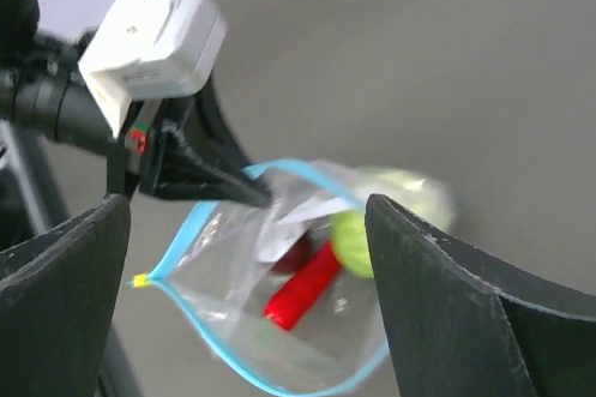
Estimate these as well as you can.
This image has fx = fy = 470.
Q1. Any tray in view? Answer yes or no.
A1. No.

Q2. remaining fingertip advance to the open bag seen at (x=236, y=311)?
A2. 5.4 cm.

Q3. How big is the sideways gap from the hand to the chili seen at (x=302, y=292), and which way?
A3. Right: 4.3 cm.

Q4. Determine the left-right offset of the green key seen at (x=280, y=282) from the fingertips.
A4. Green key not visible.

